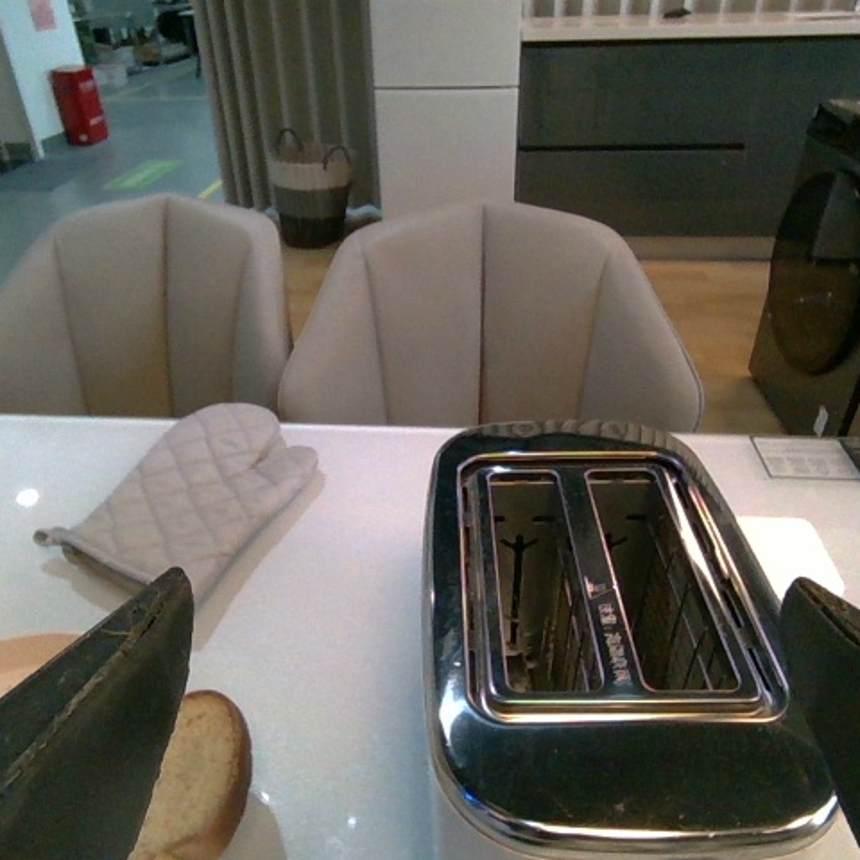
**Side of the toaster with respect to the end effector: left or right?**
right

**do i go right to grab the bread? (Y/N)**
N

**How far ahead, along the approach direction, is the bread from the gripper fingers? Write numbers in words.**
one hundred thirty-nine millimetres

